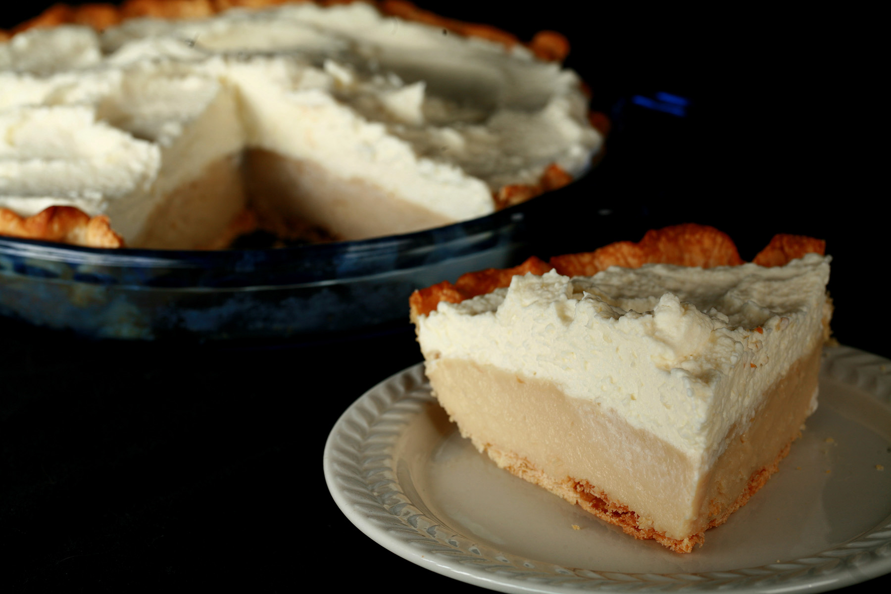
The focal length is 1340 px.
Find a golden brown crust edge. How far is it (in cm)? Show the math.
Position in the image: (623, 255)
Edge pixels: (409, 297), (822, 240)
Apparent size = sqrt((822 - 409)^2 + (297 - 240)^2) = 417 px
Physical size: about 12.8 cm
Depth = focal length * physical size / apparent size = 1340 * 12.8 / 417 = 41.1 cm
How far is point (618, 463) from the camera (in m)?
0.360
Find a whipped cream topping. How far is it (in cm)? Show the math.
Position in the image: (649, 339)
Edge pixels: (420, 336), (819, 343)
Apparent size = sqrt((819 - 420)^2 + (343 - 336)^2) = 399 px
Physical size: about 10.7 cm
Depth = focal length * physical size / apparent size = 1340 * 10.7 / 399 = 35.9 cm
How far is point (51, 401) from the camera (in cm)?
43.6
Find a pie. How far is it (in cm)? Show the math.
Position in the image: (635, 371)
Edge pixels: (428, 377), (817, 367)
Apparent size = sqrt((817 - 428)^2 + (377 - 367)^2) = 389 px
Physical size: about 10.7 cm
Depth = focal length * physical size / apparent size = 1340 * 10.7 / 389 = 36.9 cm
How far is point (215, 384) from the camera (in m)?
0.442
